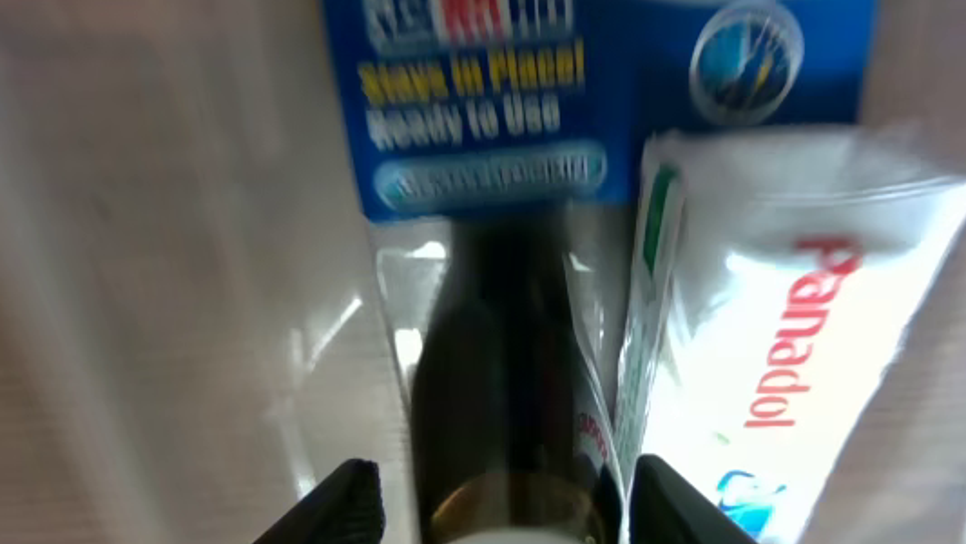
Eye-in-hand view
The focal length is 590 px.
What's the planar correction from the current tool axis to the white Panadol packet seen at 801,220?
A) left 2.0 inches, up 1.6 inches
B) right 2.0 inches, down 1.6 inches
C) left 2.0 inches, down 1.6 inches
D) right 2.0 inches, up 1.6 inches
D)
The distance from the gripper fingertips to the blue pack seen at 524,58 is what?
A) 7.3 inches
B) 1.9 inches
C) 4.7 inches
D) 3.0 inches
D)
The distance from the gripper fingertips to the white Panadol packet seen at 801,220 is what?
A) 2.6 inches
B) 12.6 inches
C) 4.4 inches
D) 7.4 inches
A)
